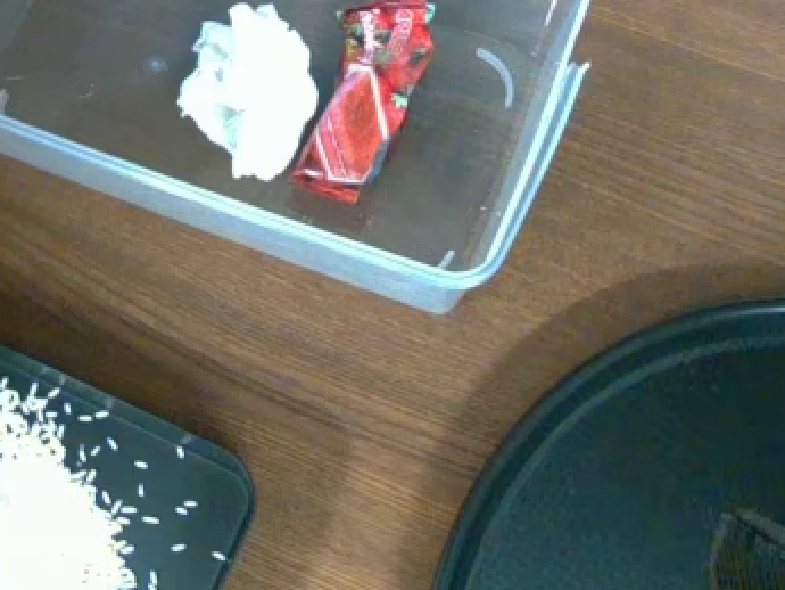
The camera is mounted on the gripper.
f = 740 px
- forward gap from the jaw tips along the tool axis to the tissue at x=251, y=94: 30.8 cm
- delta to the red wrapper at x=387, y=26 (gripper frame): Right 1.7 cm, up 2.6 cm and forward 34.5 cm
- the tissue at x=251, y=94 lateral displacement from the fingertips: Left 5.3 cm
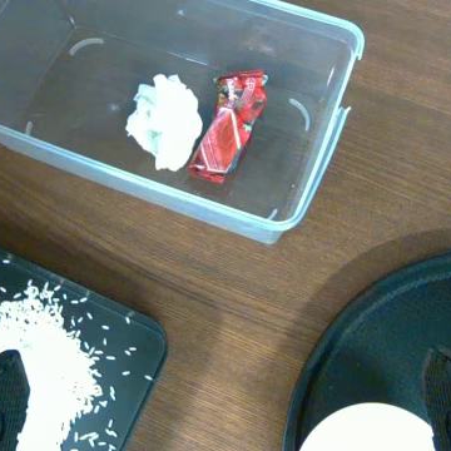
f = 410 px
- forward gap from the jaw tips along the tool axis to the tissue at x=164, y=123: 30.7 cm
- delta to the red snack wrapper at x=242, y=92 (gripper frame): Right 1.5 cm, up 1.6 cm and forward 34.0 cm
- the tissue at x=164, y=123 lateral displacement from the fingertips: Left 5.7 cm
